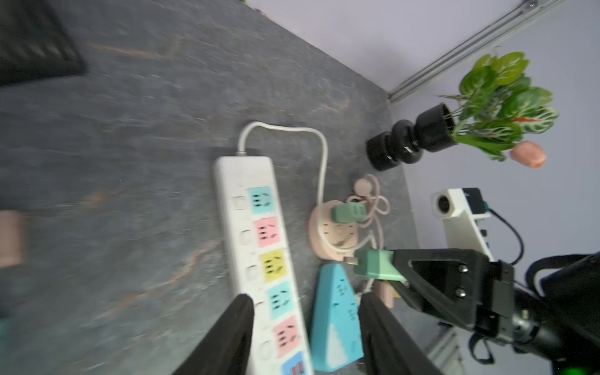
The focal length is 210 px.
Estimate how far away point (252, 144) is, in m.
0.336
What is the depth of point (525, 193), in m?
0.503
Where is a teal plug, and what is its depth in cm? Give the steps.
Location: (348, 212)
Edges: (331, 214), (366, 210)
Size in pixels = √((366 − 331)² + (214 − 210)²) = 35 px
True size ≈ 5.8 cm
Depth = focal length × true size / size in pixels = 210 × 5.8 / 35 = 34.8 cm
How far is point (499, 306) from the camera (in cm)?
17.3
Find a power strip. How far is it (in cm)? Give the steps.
Location: (261, 270)
Edges: (230, 272), (291, 261)
Size in pixels = √((291 − 230)² + (272 − 261)²) = 62 px
True size ≈ 8.0 cm
Depth = focal length × true size / size in pixels = 210 × 8.0 / 62 = 27.1 cm
